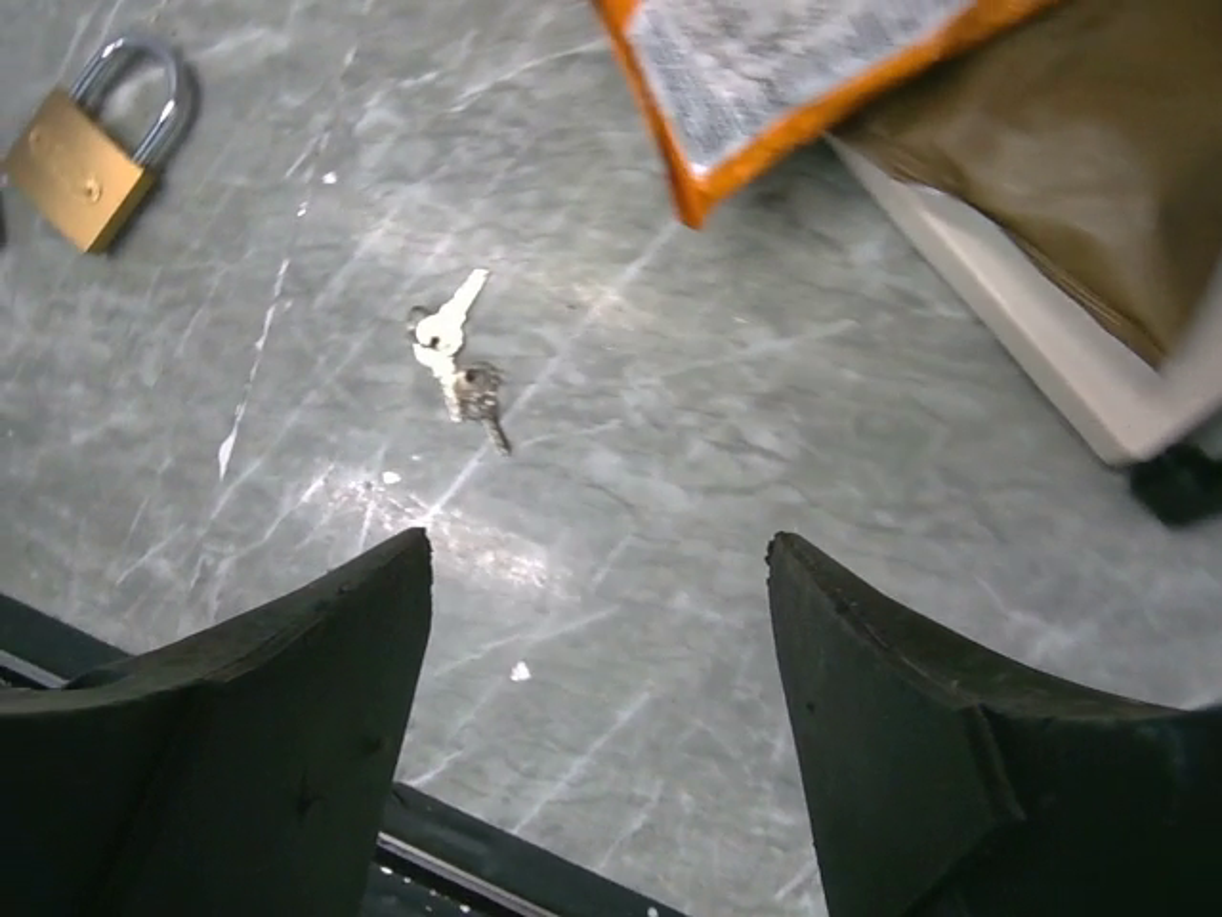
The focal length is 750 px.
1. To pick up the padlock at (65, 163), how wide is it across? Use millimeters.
59 mm
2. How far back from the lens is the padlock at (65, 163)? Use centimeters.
35.4 cm
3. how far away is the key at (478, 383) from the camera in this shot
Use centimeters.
33.7 cm
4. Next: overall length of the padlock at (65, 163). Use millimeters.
101 mm
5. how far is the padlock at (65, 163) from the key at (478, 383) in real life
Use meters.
0.228 m
